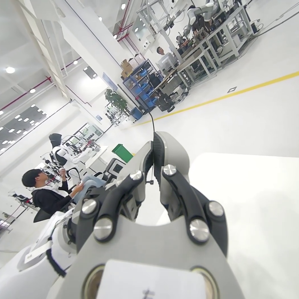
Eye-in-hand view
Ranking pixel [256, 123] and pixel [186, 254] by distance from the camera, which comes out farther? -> Pixel [256, 123]
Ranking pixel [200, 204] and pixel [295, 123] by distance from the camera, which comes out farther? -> Pixel [295, 123]
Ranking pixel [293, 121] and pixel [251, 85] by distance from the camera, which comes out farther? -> Pixel [251, 85]
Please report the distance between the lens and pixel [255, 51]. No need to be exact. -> 94 inches
